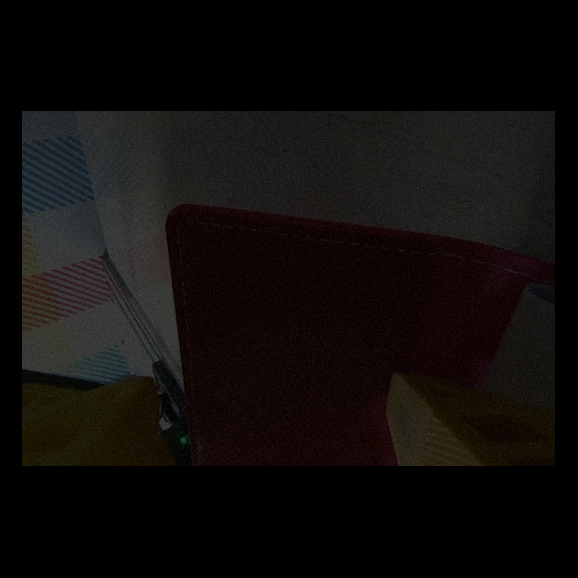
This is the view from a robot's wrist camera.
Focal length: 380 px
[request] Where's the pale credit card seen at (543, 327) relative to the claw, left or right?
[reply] Right
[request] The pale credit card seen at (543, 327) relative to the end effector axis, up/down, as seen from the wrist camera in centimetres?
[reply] Up by 3.1 cm
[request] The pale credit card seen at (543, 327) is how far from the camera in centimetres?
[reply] Approximately 6.6 cm
